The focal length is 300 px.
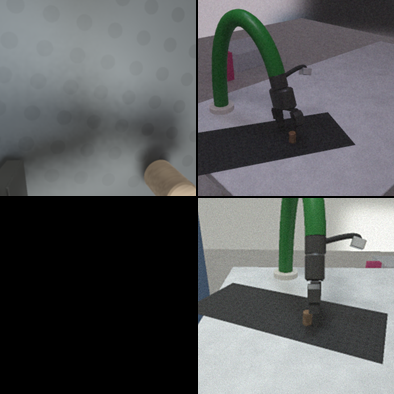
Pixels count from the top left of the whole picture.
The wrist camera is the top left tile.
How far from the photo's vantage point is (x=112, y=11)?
0.555 feet

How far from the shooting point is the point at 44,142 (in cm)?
17.6

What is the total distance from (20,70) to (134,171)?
3.90 inches

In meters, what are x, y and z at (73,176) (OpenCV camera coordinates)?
(-0.016, 0.050, 0.187)

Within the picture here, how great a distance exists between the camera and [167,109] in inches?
7.63

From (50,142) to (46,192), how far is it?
33 millimetres

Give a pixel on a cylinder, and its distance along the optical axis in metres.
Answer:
[169, 183], 0.174 metres

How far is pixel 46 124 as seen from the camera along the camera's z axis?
0.571ft

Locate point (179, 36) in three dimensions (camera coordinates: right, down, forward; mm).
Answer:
(51, -39, 184)

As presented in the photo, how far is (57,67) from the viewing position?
0.17 m

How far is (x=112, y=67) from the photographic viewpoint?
0.580 ft

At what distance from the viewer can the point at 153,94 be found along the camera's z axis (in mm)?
188

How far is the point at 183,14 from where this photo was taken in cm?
18.1
